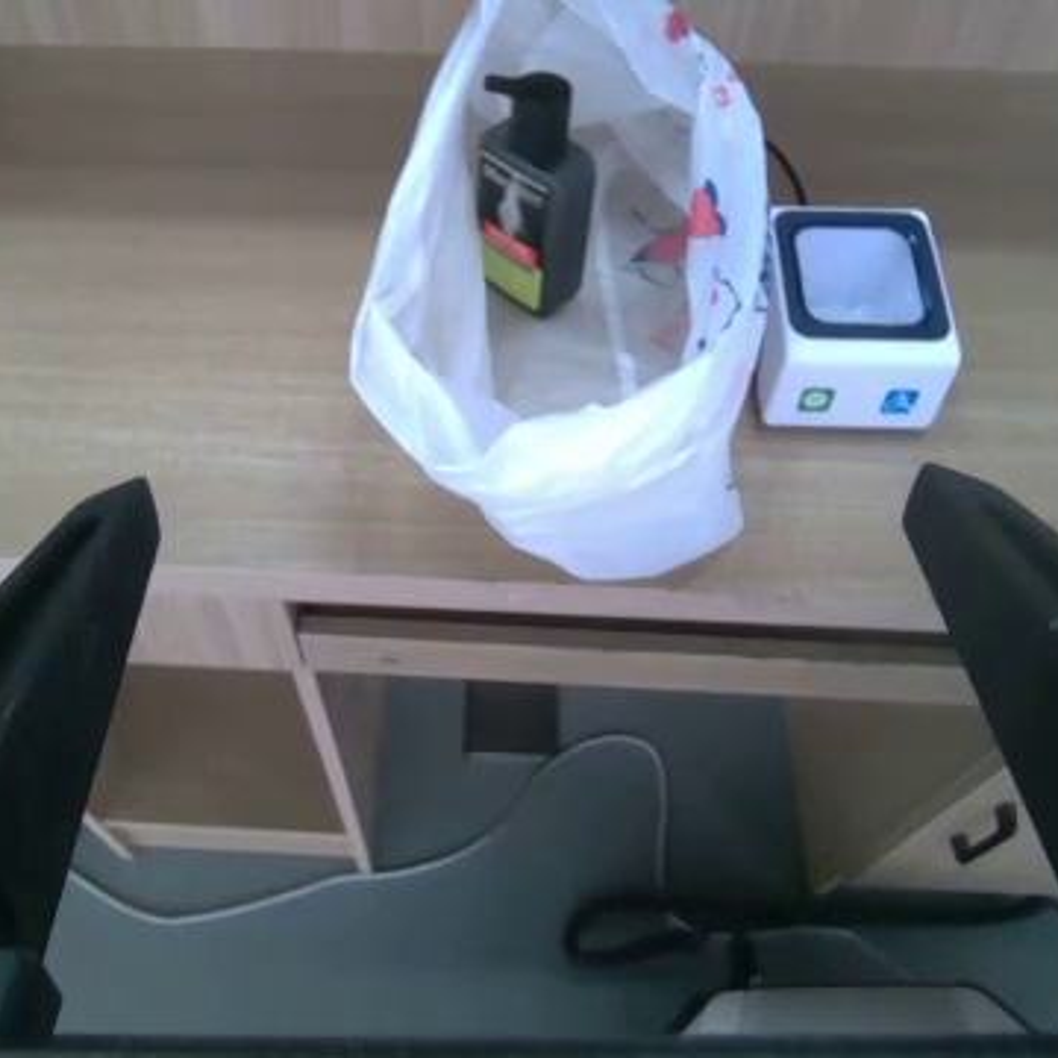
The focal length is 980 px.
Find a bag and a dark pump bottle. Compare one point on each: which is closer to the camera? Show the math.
Bag: pixel (501, 421), depth ≈ 45.1 cm
Dark pump bottle: pixel (533, 163), depth ≈ 52.2 cm
Comparison: 45.1 < 52.2
Closer: bag
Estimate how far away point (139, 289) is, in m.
0.612
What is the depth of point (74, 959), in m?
1.070
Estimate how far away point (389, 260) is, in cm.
47.8
